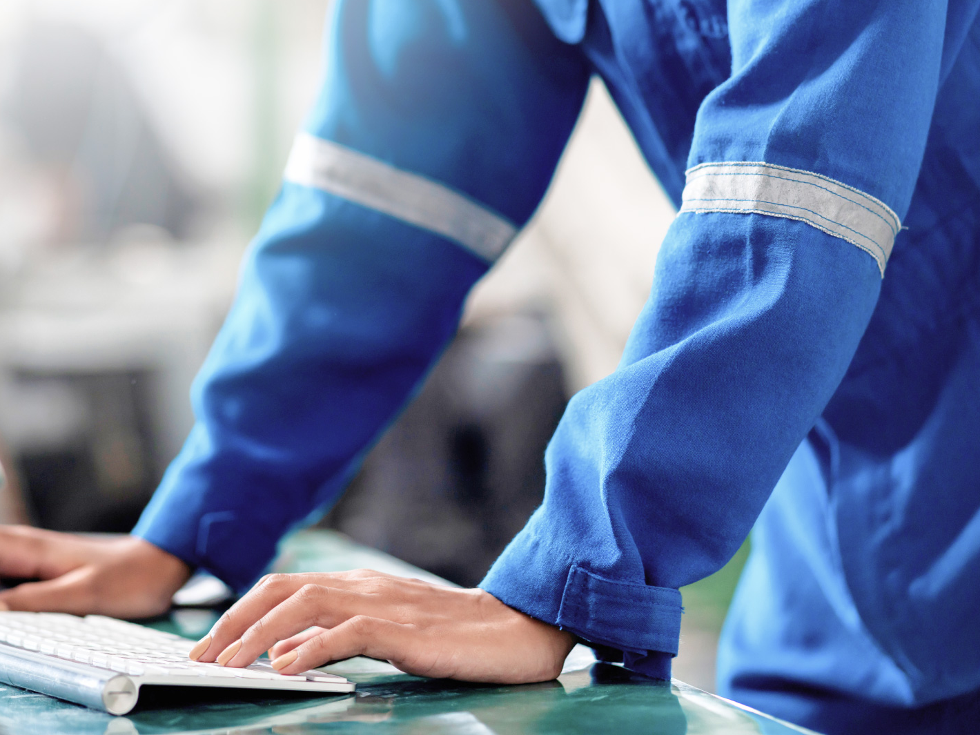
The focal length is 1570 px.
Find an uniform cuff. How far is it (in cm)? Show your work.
Pixel: (596, 613)
Edges: (491, 571), (676, 642)
Size in pixels = √((676 - 491)² + (642 - 571)²) = 198 px
Real size ≈ 9.8 cm
Distance from the camera = focal length · real size / size in pixels = 1570 · 9.8 / 198 = 77.7 cm
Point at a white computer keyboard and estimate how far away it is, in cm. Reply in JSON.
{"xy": [121, 648], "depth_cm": 80.4}
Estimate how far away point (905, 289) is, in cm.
91.6
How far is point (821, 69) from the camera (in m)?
0.790
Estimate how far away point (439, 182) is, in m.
1.120
